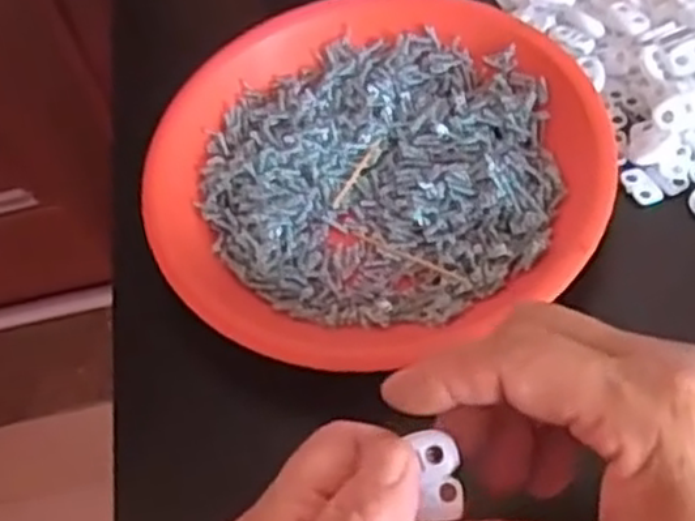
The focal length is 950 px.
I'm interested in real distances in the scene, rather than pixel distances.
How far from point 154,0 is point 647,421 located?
483mm

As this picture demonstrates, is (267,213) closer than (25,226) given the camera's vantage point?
Yes

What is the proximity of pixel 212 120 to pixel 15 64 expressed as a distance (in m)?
0.595

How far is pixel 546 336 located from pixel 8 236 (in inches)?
40.67

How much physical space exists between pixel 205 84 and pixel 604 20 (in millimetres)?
189

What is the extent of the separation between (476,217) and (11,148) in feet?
2.531

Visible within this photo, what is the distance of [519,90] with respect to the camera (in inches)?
16.64

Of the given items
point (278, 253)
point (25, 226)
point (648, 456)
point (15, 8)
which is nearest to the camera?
point (648, 456)

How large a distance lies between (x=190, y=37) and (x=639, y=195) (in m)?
0.357

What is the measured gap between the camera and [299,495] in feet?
0.863

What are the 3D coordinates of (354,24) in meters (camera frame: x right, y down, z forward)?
(0.003, -0.113, 0.453)

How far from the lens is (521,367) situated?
24.3 cm

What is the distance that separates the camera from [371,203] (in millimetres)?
412

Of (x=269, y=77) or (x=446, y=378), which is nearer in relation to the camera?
(x=446, y=378)

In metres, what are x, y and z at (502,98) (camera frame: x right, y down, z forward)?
(0.069, -0.072, 0.422)

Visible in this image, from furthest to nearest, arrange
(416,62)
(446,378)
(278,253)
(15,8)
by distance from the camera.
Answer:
(15,8)
(416,62)
(278,253)
(446,378)

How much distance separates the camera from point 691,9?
42.6cm

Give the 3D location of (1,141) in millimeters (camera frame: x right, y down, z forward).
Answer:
(-374, -129, 1026)

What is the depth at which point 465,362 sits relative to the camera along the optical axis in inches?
10.05

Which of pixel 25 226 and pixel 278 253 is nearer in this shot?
pixel 278 253

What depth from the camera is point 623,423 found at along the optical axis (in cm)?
23.0

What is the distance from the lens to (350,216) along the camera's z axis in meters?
0.413

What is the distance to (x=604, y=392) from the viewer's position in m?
0.233
